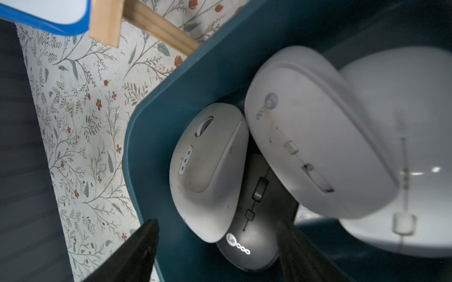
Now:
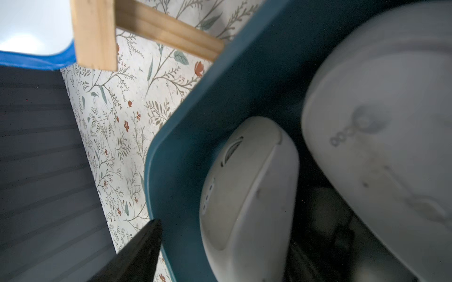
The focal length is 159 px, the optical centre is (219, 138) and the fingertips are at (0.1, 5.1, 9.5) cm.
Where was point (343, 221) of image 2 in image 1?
[263, 174]
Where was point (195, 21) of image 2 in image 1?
[179, 23]
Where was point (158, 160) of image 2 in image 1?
[137, 127]
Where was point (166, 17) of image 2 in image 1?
[156, 15]
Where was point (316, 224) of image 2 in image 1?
[249, 180]
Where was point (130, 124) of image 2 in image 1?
[103, 102]
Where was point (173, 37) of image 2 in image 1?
[161, 32]
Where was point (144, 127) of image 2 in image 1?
[119, 106]
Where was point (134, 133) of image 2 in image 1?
[106, 112]
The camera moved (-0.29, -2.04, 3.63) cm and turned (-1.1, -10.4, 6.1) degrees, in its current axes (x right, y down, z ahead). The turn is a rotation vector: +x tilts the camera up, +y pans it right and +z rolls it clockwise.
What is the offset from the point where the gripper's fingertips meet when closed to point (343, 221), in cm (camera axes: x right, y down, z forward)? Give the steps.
In image 1: (263, 174)
Lens distortion: small
Corrected for the turn = (263, 174) rotated by (1.1, 10.4, -6.1) degrees = (300, 166)
Disparity in y = 166 - 221 = -55 px
Pixels from centre = 166 - 138 = 28 px
Depth = (focal length * move down - pixels from centre * move ahead) / disparity = (159 * (-2.04) - 28 * 3.63) / (-55) = (-324.36 - 101.64) / (-55) = -426 / (-55) = 7.7 cm
Right of the camera ≈ 6.1 cm
Down from the camera ≈ 3.8 cm
From the fingertips = (right, down, depth) - fingertips = (6.1, 3.8, 7.7) - (0.1, 5.1, 9.5) = (6.0, -1.3, -1.8) cm
Between the fingers? no
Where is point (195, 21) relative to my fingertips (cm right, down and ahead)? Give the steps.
In image 1: (179, 23)
Lens distortion: small
Corrected for the turn = (179, 23) rotated by (1.1, 10.4, -6.1) degrees = (197, 26)
Disparity in y = 26 - 21 = 5 px, too small to triangulate
Estimated depth ≈ 14.1 cm
Right of the camera ≈ -2.1 cm
Down from the camera ≈ -9.7 cm
From the fingertips = (right, down, depth) - fingertips = (-2.1, -9.7, 14.1) - (0.1, 5.1, 9.5) = (-2.2, -14.8, 4.6) cm
Between the fingers? no
